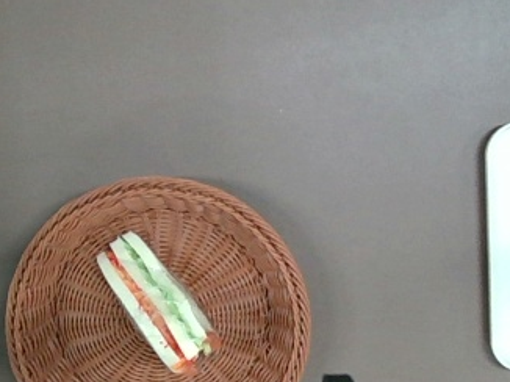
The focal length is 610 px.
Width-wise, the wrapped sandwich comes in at 5.3 cm.
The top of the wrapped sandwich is 12.7 cm above the work surface.
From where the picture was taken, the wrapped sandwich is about 53.6 cm away.
